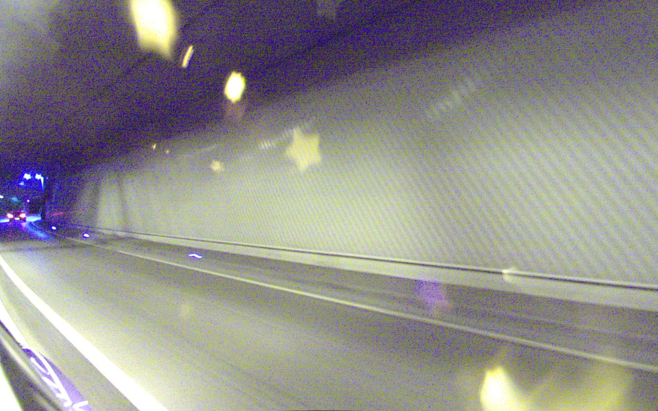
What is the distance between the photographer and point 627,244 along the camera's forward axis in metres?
4.12

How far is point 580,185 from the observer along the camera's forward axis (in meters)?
4.43

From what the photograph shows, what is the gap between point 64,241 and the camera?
1489cm

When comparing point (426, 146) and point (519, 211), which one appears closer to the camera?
point (519, 211)

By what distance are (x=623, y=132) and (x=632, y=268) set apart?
1.58m

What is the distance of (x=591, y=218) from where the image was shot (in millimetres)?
4357

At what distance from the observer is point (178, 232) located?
12.3 m

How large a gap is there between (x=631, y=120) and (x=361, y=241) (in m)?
4.27

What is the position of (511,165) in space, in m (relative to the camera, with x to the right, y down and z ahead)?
(2.71, -0.54, 4.94)

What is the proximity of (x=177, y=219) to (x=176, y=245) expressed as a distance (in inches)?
58.7

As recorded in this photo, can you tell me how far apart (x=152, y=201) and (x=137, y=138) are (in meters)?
2.91

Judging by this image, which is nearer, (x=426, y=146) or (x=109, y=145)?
(x=426, y=146)

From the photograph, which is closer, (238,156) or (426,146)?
(426,146)

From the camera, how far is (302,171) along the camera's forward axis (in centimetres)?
773

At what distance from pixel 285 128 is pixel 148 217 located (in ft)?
29.0

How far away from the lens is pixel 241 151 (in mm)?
9311

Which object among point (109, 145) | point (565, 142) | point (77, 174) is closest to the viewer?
point (565, 142)

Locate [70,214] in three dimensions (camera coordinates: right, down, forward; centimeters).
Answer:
(-1900, 74, 2564)

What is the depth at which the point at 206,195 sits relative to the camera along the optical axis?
1069 centimetres

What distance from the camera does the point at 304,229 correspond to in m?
7.74

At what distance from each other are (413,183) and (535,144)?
187 cm

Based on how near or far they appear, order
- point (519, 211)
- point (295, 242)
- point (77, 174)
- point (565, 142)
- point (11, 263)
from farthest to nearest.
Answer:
point (77, 174) > point (11, 263) > point (295, 242) > point (519, 211) > point (565, 142)

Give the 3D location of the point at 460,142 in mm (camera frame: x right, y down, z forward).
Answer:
(2154, -955, 5407)
